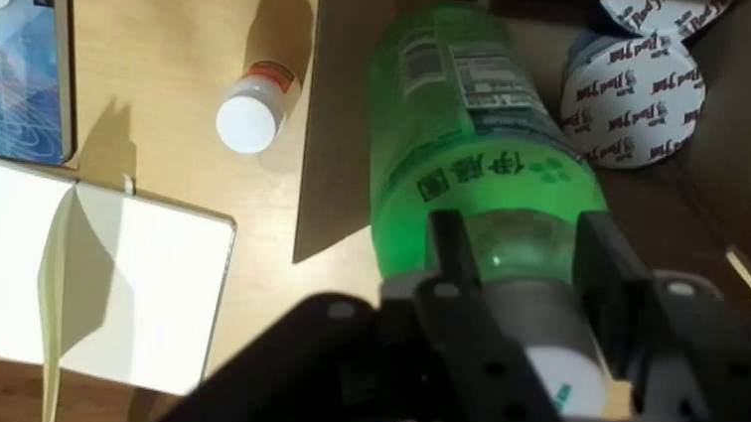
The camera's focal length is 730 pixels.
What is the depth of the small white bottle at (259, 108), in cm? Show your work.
Real size: about 4.2 cm
Edge pixels: (232, 90), (282, 124)
Size in the image = sqrt((282 - 232)^2 + (124 - 90)^2) = 60 px
Distance = focal length * real size / size in the image = 730 * 4.2 / 60 = 51.1 cm
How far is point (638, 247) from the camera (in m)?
0.440
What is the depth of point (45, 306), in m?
0.529
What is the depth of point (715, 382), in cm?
9.6
